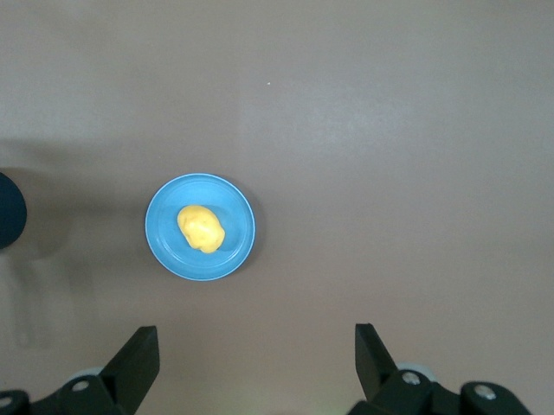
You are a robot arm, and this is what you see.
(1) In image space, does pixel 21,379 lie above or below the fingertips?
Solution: below
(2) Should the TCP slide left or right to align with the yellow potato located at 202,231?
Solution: left
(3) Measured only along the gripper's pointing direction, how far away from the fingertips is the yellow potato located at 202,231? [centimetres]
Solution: 40.9 cm
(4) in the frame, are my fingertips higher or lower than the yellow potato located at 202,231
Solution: lower
